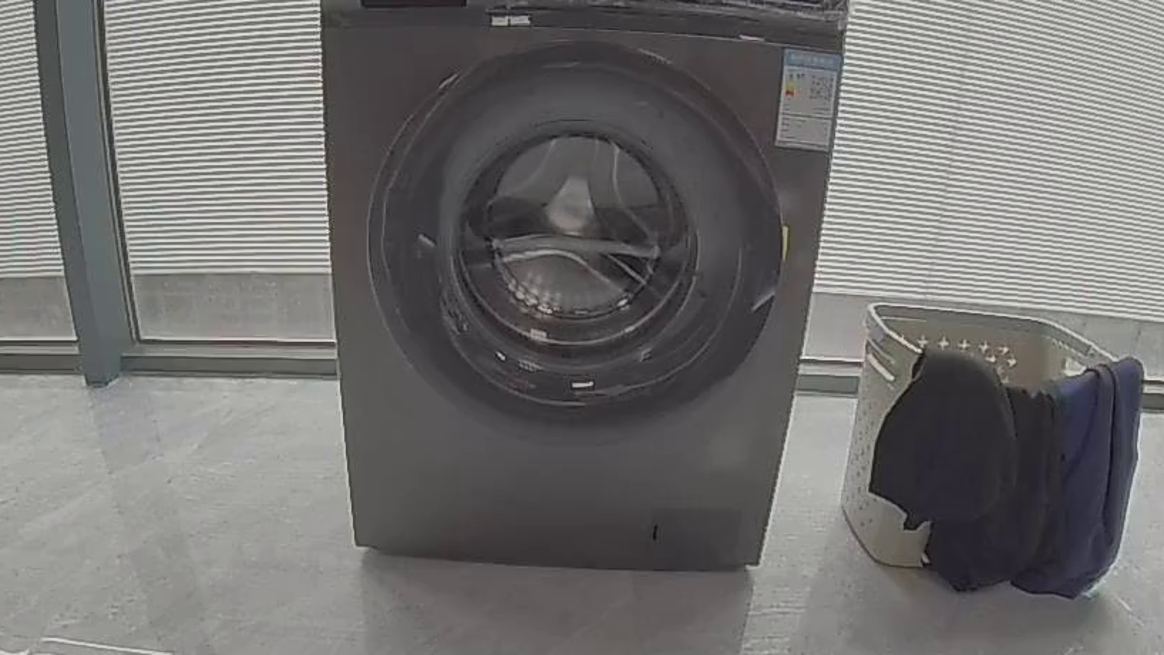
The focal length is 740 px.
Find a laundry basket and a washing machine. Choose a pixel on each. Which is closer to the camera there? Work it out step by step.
Laundry basket: pixel (1035, 353), depth ≈ 110.4 cm
Washing machine: pixel (579, 118), depth ≈ 78.2 cm
Compare the depths: 78.2 < 110.4
Closer: washing machine
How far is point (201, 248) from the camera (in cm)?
162.0
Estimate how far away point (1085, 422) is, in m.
0.877
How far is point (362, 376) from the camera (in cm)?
93.0
